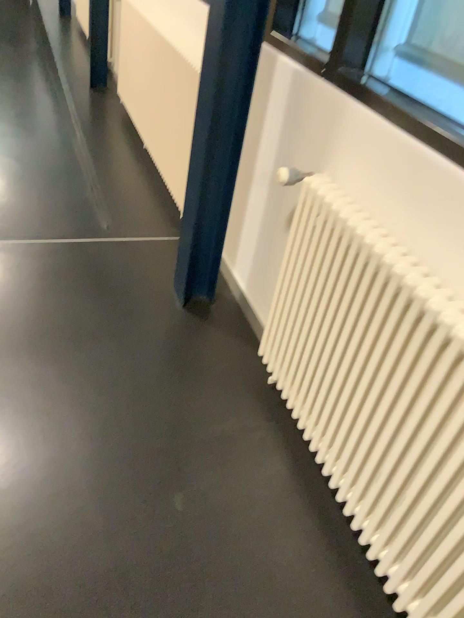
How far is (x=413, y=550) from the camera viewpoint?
127cm

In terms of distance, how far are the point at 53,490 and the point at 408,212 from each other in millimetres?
1277

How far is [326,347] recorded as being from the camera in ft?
5.17

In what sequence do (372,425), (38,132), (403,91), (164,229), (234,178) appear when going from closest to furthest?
(372,425), (403,91), (234,178), (164,229), (38,132)

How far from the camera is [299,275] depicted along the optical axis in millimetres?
1695

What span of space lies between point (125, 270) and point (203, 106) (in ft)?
2.92

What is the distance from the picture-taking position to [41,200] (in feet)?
9.69

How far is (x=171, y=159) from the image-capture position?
10.0 ft

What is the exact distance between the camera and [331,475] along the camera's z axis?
1626 mm

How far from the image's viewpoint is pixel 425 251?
4.17 ft

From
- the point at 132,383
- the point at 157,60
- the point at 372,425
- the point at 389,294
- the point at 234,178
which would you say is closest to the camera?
the point at 389,294

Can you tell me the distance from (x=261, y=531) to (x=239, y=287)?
3.93ft

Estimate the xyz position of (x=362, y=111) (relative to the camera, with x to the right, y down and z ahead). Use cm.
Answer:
(38, -56, 149)

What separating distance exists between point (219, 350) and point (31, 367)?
732mm

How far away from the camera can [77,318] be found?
214 centimetres

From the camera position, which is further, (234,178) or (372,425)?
(234,178)

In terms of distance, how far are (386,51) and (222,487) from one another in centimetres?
148

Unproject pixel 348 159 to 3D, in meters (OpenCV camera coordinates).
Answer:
(0.36, -0.44, 1.58)

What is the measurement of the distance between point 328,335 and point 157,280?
113 centimetres

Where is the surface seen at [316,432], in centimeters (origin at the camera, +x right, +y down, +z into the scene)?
(28, 42, 168)

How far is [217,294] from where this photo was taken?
247cm

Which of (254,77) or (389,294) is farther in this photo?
(254,77)

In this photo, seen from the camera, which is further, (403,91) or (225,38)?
(225,38)
